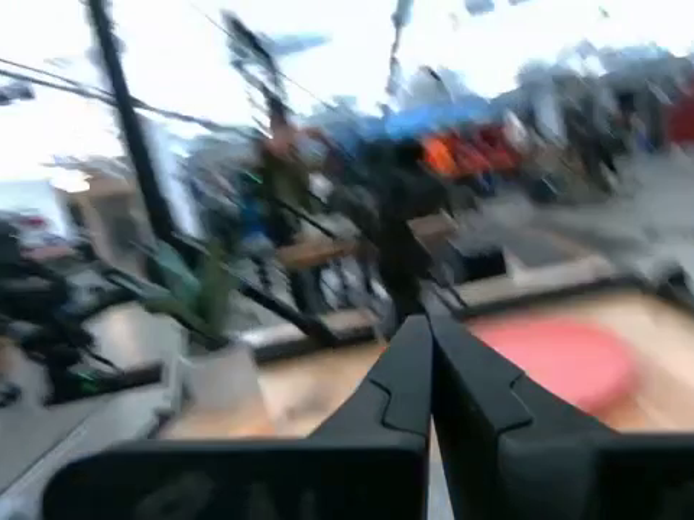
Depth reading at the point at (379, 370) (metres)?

I'd say 0.08 metres.

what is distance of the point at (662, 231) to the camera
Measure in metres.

About 3.57 metres from the camera.

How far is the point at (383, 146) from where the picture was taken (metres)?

The depth is 0.67 metres.

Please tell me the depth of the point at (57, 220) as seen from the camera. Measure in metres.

About 3.98 metres from the camera.

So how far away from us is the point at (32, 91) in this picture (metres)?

The point at (32, 91) sits about 3.79 metres away.

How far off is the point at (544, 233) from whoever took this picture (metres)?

Somewhere near 4.14 metres.

